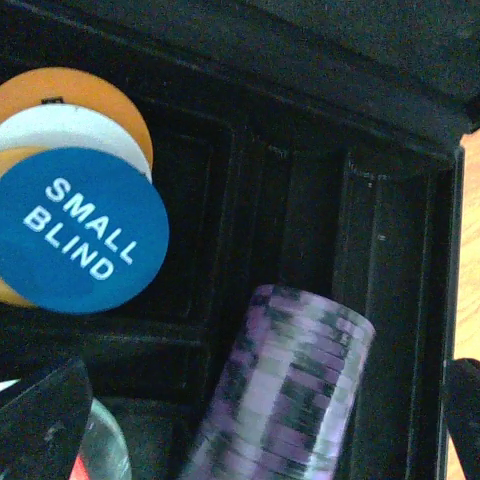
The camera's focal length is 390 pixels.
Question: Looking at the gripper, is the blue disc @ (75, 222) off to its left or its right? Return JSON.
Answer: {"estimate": "left"}

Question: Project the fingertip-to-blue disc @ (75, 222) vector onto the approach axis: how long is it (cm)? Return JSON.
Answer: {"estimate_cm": 2.8}

